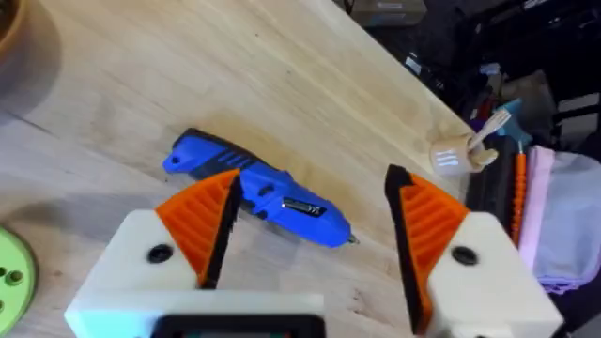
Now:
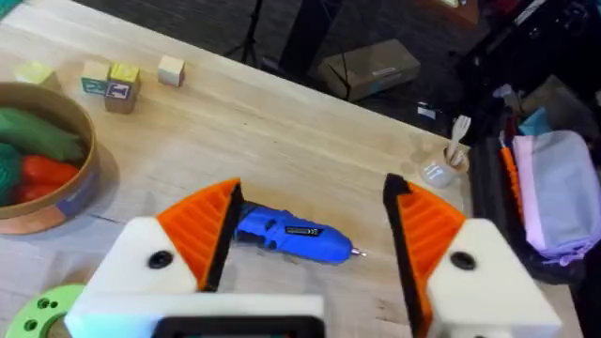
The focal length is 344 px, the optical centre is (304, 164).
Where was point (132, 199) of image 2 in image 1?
[78, 103]
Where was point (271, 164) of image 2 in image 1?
[278, 101]
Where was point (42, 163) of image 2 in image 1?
out of view
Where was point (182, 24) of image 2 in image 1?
out of view
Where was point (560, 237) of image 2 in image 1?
[549, 269]
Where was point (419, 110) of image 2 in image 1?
[407, 60]
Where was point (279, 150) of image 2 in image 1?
[290, 85]
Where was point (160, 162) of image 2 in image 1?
[128, 57]
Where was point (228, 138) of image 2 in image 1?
[231, 48]
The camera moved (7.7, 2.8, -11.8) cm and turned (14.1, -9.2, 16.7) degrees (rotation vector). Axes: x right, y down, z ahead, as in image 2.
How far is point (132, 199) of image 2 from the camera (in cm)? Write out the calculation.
Same point in image 1: (78, 103)
Lens distortion: small
Corrected for the turn = (78, 103) rotated by (-14.1, 9.2, -16.7) degrees = (153, 243)
Disparity in y = 243 - 199 = 44 px
Pixels from centre = 243 - 164 = 79 px
Depth = (focal length * move down - pixels from centre * move ahead) / disparity = (344 * 2.8 - 79 * (-11.8)) / 44 = (963.2 - (-932.2)) / 44 = 1895.4 / 44 = 43.1 cm
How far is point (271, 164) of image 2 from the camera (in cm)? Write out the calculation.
Same point in image 1: (278, 101)
Lens distortion: small
Corrected for the turn = (278, 101) rotated by (-14.1, 9.2, -16.7) degrees = (328, 187)
Disparity in x = 328 - 271 = 57 px
Pixels from centre = 328 - 304 = 24 px
Depth = (focal length * move right - pixels from centre * move ahead) / disparity = (344 * 7.7 - 24 * (-11.8)) / 57 = (2648.8 - (-283.2)) / 57 = 2932 / 57 = 51.4 cm
